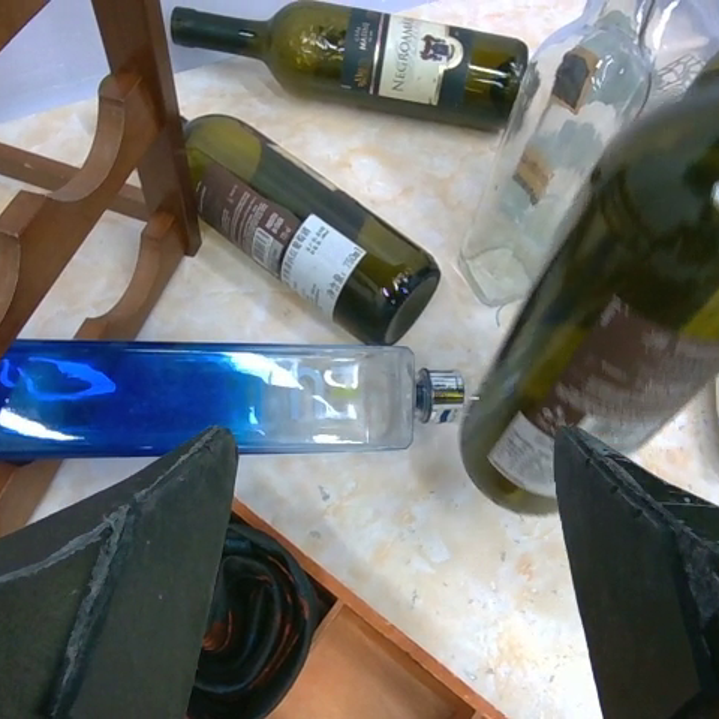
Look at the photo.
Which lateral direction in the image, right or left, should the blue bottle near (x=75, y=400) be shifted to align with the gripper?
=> right
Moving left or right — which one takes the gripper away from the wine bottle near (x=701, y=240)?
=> left
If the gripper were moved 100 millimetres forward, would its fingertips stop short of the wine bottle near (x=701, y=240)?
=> no
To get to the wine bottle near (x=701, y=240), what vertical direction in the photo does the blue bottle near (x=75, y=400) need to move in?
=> up
